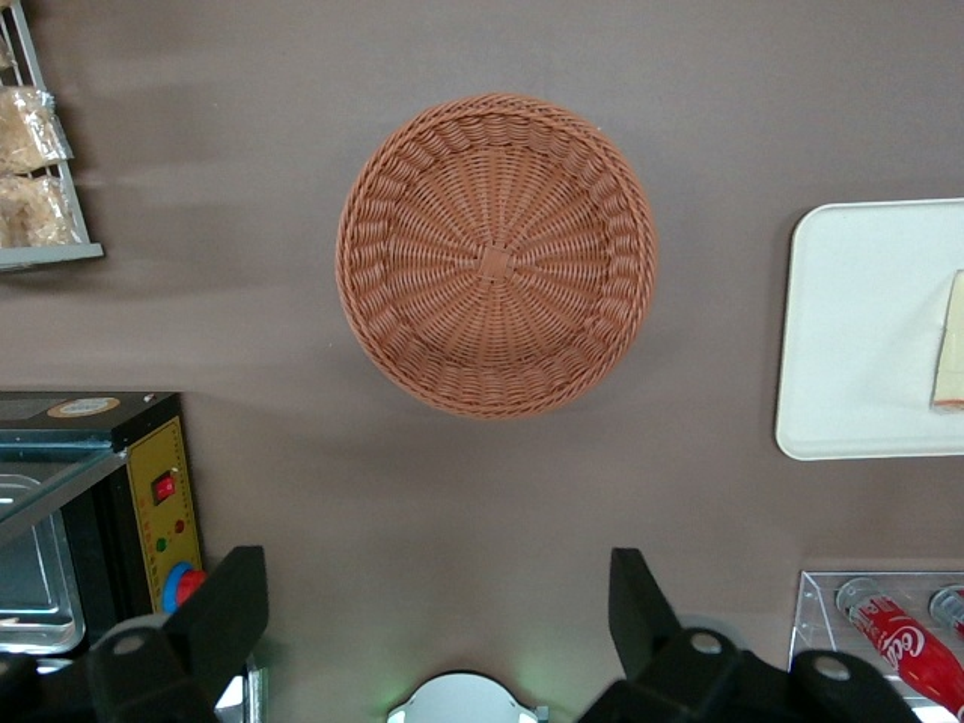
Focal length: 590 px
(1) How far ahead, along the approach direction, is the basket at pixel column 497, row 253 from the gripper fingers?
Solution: 42.6 centimetres.
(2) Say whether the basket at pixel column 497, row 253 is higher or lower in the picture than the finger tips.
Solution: Higher.
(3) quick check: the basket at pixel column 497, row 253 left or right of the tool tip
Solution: Right.
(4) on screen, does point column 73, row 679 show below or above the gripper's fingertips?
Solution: Below.
